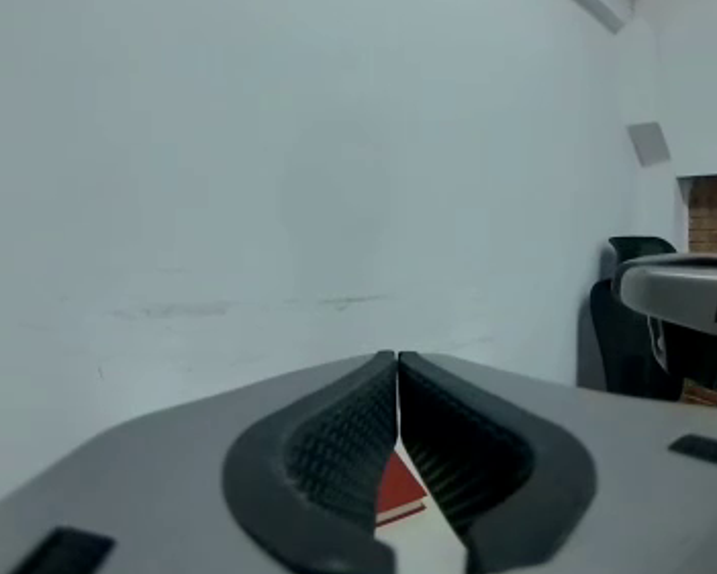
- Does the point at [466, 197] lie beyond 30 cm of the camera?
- yep
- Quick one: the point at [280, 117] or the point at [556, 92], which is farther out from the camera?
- the point at [556, 92]
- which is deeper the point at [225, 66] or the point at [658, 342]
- the point at [225, 66]
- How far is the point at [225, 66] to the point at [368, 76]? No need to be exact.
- ~27 cm
